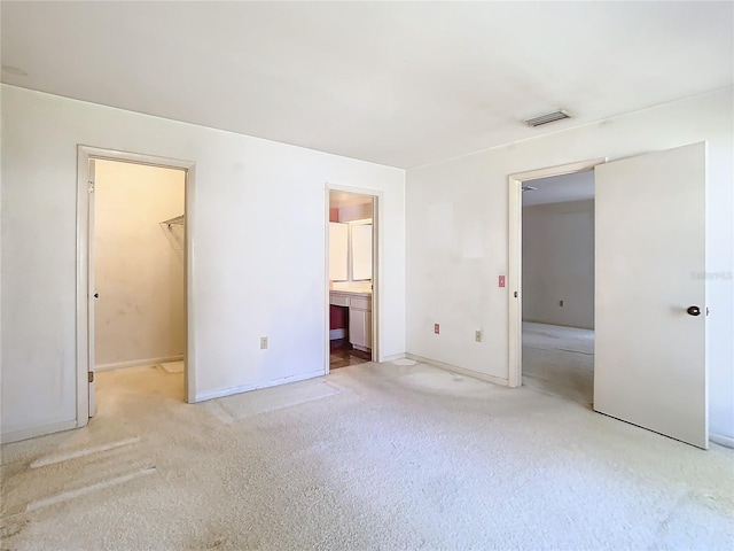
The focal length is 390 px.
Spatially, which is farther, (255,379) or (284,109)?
(255,379)

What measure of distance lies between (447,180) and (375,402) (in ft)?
8.49

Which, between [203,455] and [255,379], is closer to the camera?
[203,455]

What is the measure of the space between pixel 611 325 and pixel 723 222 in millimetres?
999

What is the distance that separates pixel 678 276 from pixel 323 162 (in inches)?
130

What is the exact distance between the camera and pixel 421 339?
4.85 metres

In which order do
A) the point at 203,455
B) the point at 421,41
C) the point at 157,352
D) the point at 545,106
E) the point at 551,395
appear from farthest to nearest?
the point at 157,352 → the point at 551,395 → the point at 545,106 → the point at 203,455 → the point at 421,41

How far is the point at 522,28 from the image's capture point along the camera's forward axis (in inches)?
77.5

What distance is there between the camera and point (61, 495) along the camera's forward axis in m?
2.05

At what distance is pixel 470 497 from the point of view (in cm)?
202

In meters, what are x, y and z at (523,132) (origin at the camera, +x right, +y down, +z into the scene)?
(1.42, -1.30, 3.53)

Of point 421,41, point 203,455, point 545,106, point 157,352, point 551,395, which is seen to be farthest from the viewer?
point 157,352

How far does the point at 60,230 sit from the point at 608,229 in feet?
13.6

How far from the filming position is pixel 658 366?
280 centimetres

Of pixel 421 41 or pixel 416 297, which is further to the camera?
pixel 416 297

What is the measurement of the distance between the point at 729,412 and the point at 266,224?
3916 mm

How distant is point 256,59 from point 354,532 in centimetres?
255

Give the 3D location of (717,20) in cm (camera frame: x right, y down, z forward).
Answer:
(172, -125, 190)

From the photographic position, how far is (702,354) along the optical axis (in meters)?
2.58

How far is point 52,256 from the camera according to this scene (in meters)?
2.79

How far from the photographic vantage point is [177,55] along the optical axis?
2227 mm

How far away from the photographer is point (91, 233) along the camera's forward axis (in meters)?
2.97

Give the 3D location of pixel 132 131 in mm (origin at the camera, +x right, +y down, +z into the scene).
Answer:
(-1857, -1139, 3072)
